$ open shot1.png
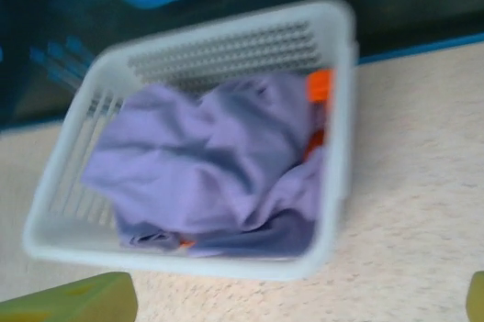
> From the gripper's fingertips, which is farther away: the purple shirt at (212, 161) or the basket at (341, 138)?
The purple shirt
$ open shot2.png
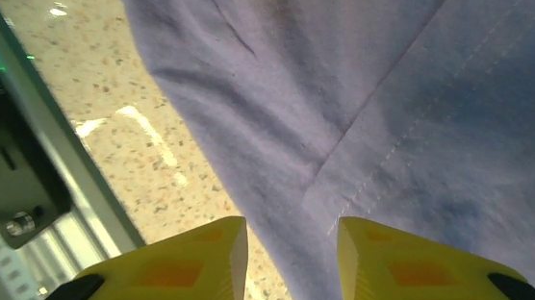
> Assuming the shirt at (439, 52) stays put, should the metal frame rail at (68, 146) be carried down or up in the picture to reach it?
Up
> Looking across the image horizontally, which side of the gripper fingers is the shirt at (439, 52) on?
Right
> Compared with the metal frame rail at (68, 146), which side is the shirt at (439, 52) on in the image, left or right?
Right
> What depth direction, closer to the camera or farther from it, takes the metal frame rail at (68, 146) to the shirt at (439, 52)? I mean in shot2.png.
Closer
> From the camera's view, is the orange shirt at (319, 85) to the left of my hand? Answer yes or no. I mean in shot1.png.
No
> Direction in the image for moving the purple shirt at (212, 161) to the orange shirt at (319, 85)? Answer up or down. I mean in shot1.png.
Up
